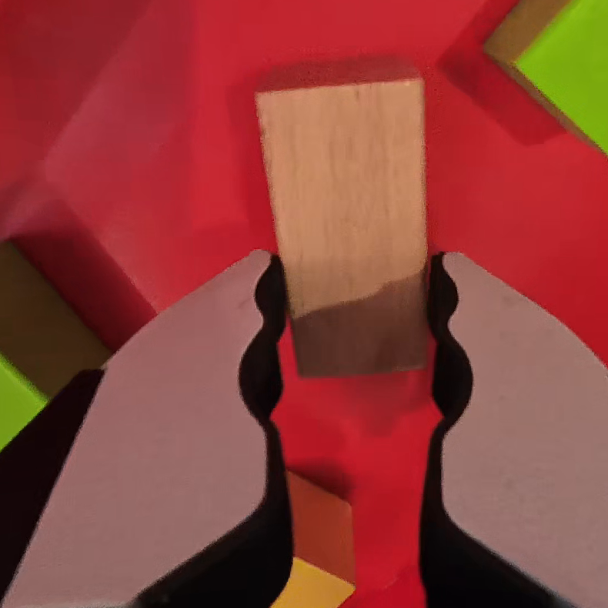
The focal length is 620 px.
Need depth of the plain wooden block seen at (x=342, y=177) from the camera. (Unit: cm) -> 11.2 centimetres
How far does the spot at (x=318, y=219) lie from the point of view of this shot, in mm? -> 117 millimetres
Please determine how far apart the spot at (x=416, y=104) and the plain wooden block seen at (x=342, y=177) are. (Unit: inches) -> 0.7 inches
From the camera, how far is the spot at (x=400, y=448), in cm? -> 18.7 centimetres
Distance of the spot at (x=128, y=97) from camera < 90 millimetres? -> No
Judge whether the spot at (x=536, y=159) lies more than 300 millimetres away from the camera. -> No
